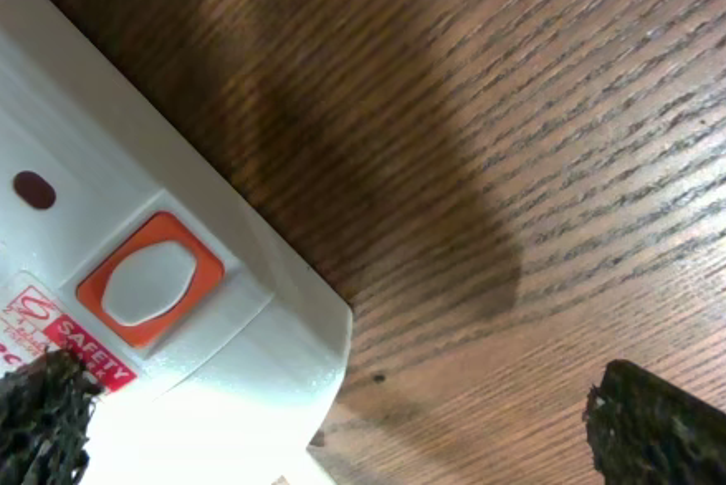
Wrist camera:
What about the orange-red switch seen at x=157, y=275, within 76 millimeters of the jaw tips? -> Yes.
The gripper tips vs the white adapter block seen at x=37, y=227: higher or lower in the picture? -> Lower.
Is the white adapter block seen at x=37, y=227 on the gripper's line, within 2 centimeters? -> No.
